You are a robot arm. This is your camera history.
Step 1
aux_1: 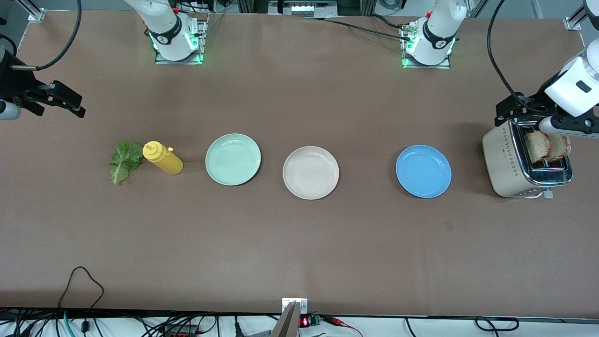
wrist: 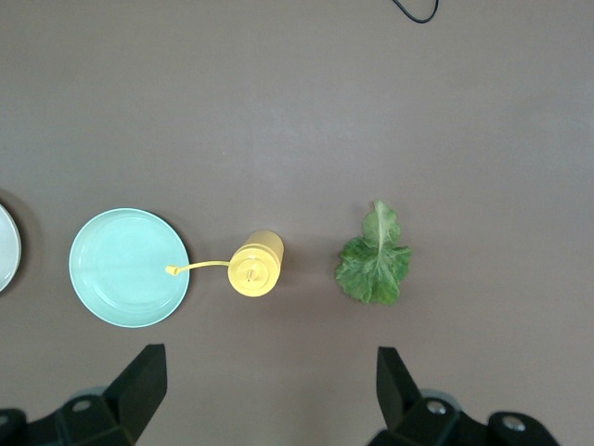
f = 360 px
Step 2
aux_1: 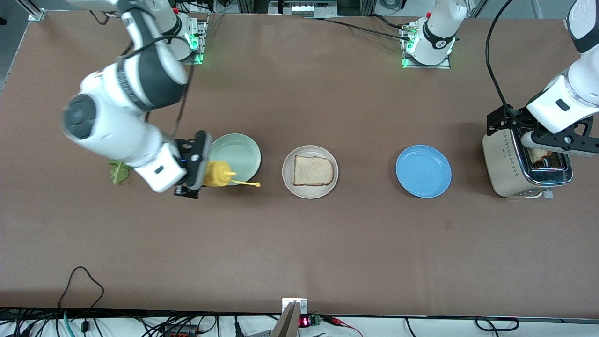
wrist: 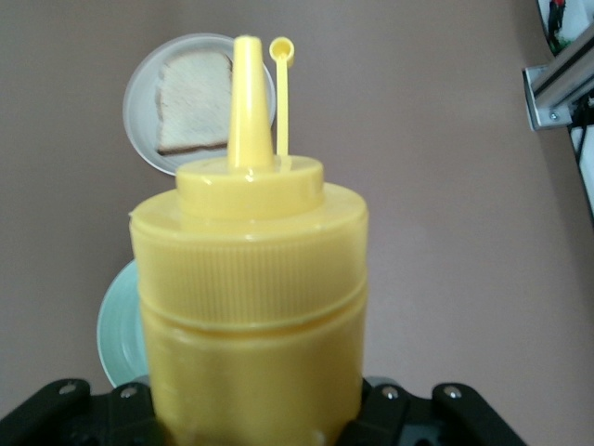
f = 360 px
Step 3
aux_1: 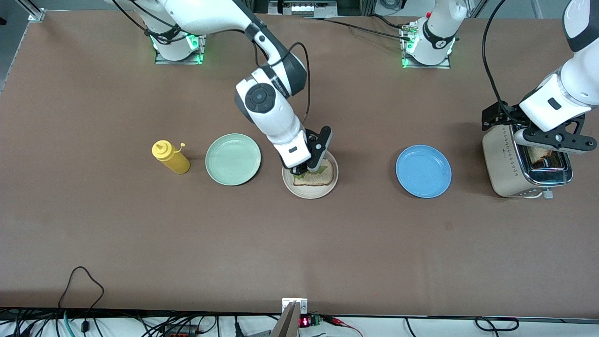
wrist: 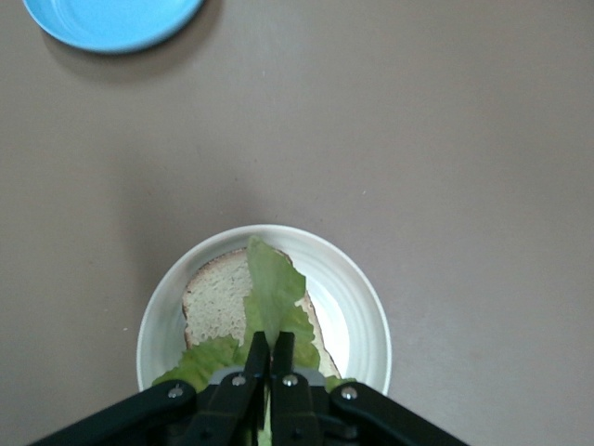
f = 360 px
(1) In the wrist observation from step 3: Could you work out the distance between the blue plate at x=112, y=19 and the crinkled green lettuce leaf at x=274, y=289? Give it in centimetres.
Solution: About 36.5 cm.
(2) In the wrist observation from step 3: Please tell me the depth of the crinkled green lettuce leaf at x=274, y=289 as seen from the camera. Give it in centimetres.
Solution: About 15.9 cm from the camera.
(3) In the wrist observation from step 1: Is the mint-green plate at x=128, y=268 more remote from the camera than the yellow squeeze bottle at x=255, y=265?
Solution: Yes.
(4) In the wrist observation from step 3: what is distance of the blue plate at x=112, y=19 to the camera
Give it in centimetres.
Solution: Roughly 36.6 cm.
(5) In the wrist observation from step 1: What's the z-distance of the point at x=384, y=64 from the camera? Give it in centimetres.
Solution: I'd say 56.4 cm.
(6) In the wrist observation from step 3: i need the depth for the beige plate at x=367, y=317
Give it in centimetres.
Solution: Approximately 28.7 cm.
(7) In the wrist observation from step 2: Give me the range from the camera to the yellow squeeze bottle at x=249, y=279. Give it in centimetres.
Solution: 7.2 cm.
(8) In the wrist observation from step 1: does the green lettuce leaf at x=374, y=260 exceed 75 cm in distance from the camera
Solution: No.
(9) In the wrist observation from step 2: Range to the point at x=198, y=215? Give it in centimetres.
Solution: Approximately 7.9 cm.
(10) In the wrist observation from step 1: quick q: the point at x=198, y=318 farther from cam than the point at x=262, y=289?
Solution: Yes.
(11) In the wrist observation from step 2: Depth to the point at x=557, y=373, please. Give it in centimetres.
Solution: The depth is 40.3 cm.
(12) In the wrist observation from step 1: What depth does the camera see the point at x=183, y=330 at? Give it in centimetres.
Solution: The camera is 61.9 cm from the point at x=183, y=330.
